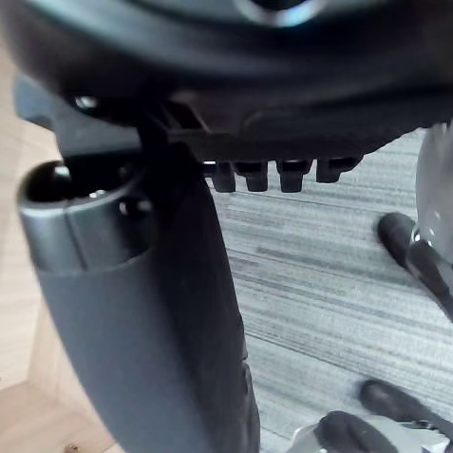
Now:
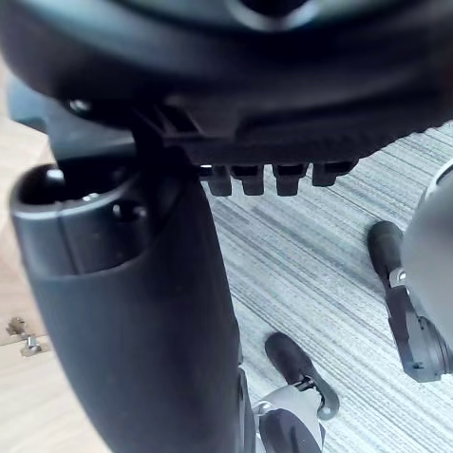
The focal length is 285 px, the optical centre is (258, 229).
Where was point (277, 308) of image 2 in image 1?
[319, 338]
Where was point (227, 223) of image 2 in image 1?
[238, 273]
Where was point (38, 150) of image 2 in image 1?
hidden
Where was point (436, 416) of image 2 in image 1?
out of view
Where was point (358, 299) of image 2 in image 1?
[396, 300]
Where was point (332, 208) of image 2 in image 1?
[332, 220]
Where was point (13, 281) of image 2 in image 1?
[55, 408]
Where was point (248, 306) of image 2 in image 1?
[290, 347]
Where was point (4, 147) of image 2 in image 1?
[9, 281]
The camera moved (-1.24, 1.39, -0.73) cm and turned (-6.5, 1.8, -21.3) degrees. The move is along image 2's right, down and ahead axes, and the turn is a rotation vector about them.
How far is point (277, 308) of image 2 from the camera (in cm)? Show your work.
Same point in image 1: (319, 338)
Lens distortion: small
Without the rotation = (319, 338) rotated by (6.5, -1.8, 21.3) degrees = (272, 315)
Disparity in y = 315 − 308 = 7 px, too small to triangulate
Depth by eye ≈ 62.7 cm
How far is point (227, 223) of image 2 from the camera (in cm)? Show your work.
Same point in image 1: (238, 273)
Lens distortion: small
Without the rotation = (238, 273) rotated by (6.5, -1.8, 21.3) degrees = (221, 229)
Disparity in x = 221 − 227 = -6 px, too small to triangulate
Depth by eye ≈ 67.3 cm
